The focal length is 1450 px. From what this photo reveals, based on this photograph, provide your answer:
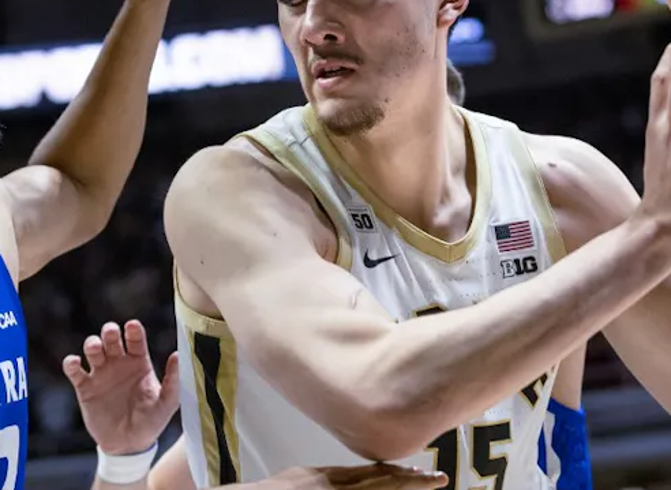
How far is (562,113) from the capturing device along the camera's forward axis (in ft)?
57.8

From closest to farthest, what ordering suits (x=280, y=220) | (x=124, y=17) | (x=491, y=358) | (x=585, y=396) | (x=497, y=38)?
(x=491, y=358), (x=280, y=220), (x=124, y=17), (x=585, y=396), (x=497, y=38)

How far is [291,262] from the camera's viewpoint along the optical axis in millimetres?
2775

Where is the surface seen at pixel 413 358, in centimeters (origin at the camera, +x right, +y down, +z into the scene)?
(13, 19, 249)

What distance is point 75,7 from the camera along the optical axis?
1816cm

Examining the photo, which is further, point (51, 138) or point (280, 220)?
point (51, 138)

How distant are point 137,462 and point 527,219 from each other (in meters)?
1.48

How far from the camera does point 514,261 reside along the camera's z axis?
3216mm

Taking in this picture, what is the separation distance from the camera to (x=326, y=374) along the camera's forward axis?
2.56 meters

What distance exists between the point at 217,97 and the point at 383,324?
15.4 meters

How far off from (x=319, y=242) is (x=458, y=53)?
13081 millimetres

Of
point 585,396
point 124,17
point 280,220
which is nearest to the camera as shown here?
point 280,220

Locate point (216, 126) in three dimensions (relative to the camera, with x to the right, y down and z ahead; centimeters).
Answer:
(-152, -151, 1842)

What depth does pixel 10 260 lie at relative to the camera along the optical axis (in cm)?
382

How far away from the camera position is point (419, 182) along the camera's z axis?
3.28 meters

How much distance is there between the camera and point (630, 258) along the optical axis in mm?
2471

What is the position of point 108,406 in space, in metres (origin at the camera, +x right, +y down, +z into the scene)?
(-0.65, 0.46, 4.13)

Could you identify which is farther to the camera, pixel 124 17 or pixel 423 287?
pixel 124 17

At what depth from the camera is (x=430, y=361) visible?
2.48m

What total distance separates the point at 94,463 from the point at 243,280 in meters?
11.9

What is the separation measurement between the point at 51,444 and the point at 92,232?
1104 centimetres

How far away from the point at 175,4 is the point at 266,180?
50.7 ft

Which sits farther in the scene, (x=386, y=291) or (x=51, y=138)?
(x=51, y=138)
